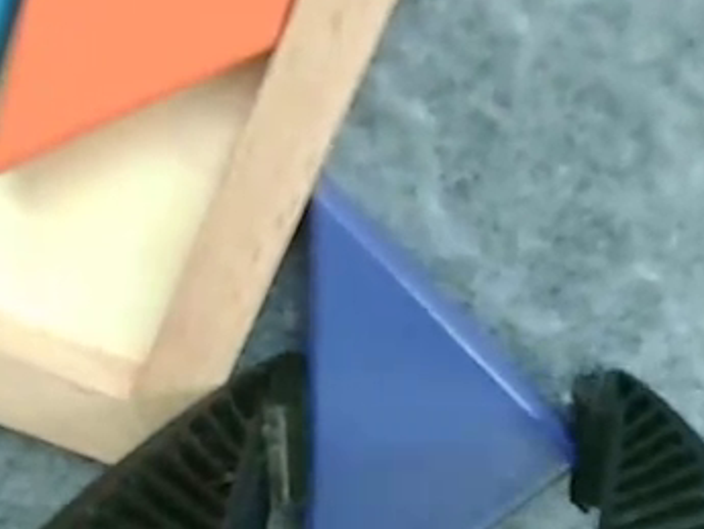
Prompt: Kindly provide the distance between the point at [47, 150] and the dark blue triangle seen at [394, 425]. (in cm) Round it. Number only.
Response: 5

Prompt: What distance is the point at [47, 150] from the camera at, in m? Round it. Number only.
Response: 0.10

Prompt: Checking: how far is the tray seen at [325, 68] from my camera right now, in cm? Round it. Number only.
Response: 10

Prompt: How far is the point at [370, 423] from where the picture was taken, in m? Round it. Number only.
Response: 0.11

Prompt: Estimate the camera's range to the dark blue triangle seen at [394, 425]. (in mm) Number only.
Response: 111

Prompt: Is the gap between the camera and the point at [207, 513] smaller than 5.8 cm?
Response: nope

